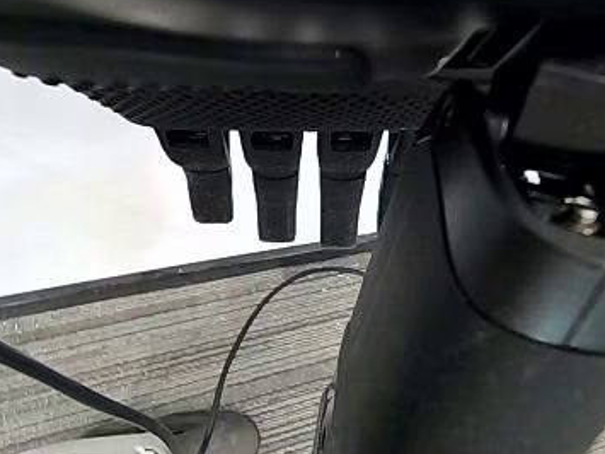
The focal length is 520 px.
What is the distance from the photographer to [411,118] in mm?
81

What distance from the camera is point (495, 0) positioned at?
0.05 meters

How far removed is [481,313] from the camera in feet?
0.20

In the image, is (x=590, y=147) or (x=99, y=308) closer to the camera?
(x=590, y=147)

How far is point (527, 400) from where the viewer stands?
6.5cm

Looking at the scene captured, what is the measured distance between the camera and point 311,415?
0.61 m

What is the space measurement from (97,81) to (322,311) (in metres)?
0.59

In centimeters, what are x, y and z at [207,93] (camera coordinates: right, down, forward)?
(-1.4, -2.0, 7.8)

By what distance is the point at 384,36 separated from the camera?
0.184ft

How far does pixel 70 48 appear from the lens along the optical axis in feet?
0.18

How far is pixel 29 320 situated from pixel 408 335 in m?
0.59

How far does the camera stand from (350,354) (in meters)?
0.08

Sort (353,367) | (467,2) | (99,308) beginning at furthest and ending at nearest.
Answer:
(99,308) → (353,367) → (467,2)

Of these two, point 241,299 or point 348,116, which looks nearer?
point 348,116

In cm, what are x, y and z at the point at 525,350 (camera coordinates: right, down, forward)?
(2.6, 1.5, 6.1)

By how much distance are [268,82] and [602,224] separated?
44 millimetres

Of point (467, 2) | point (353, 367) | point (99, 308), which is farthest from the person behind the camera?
point (99, 308)

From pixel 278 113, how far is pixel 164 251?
0.51 metres

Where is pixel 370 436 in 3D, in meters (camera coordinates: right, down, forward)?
(0.011, 0.032, 0.080)

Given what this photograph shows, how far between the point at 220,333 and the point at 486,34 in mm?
585

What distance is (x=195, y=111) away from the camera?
8.4 centimetres

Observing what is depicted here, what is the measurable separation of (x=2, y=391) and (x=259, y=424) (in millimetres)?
281

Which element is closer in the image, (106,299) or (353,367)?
(353,367)
